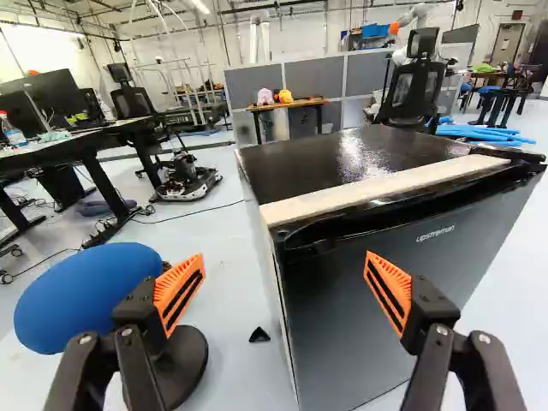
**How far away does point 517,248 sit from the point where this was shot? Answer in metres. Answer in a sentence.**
Point 517,248 sits 1.115 meters from the camera.

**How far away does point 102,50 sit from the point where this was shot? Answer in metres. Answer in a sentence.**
Point 102,50 sits 4.832 meters from the camera.

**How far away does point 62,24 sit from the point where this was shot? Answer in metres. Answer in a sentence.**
Point 62,24 sits 3.856 meters from the camera.

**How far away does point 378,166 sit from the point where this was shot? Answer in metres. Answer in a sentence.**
Point 378,166 sits 0.343 meters from the camera.

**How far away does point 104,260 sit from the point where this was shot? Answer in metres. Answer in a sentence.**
Point 104,260 sits 0.502 meters from the camera.

